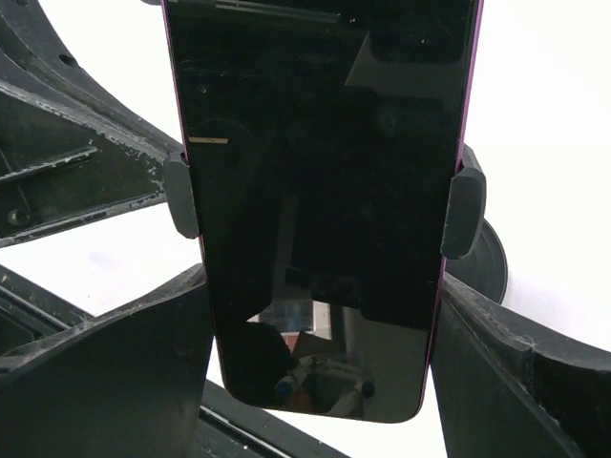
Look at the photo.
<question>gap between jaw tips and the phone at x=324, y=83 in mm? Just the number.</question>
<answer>75</answer>
